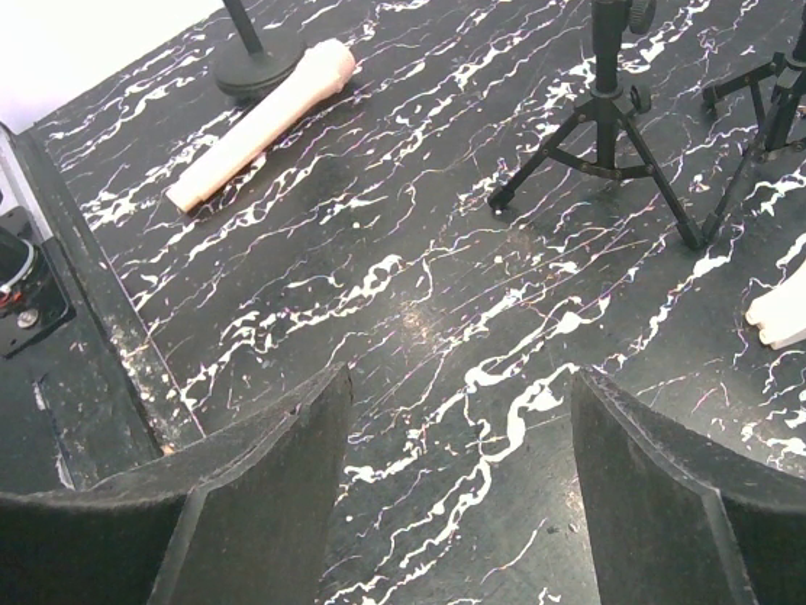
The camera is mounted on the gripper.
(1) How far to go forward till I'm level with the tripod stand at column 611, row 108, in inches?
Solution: 10.8 inches
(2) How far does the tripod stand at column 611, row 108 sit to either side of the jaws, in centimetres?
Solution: right by 10.1 centimetres
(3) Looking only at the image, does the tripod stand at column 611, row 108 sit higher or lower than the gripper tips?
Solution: higher
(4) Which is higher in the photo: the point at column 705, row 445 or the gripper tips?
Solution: the gripper tips
